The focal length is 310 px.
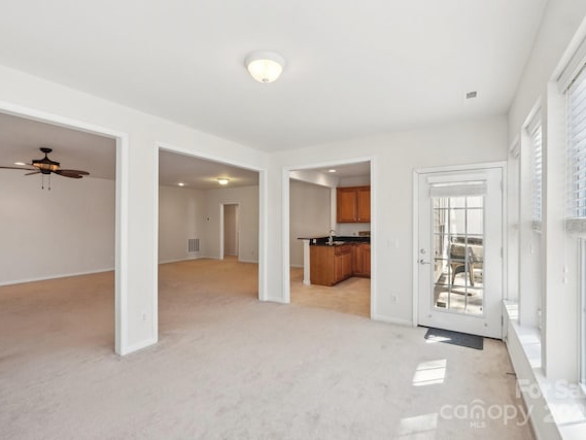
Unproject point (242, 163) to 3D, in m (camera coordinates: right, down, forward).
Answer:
(-0.78, -0.87, 4.77)

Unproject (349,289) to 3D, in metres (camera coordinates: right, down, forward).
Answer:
(1.13, 1.38, 6.23)

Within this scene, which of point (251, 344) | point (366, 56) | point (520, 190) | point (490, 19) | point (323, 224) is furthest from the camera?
point (323, 224)

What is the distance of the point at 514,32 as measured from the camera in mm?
1973

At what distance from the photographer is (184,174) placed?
25.6ft

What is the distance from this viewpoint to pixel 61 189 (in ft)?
24.7

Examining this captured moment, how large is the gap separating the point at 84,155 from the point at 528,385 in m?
6.70

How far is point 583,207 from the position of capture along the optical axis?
1.48 metres

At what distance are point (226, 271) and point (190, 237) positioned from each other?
3237 mm

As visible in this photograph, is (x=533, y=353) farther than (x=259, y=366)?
No

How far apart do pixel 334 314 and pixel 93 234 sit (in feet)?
23.1

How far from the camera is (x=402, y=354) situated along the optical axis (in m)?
3.12

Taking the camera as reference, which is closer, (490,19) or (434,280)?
(490,19)

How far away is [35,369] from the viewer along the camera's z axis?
9.29 ft

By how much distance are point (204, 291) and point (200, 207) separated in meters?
5.74

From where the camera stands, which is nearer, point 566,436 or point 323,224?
point 566,436

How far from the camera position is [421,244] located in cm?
394

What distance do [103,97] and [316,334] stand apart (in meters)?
3.37

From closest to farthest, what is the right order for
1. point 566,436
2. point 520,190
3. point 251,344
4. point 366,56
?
point 566,436 → point 366,56 → point 520,190 → point 251,344

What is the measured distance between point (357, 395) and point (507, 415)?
39.9 inches

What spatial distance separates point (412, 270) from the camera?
13.1 feet

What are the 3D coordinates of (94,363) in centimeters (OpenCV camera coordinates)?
(-190, 137, 296)

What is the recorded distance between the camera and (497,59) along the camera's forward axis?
2306 millimetres
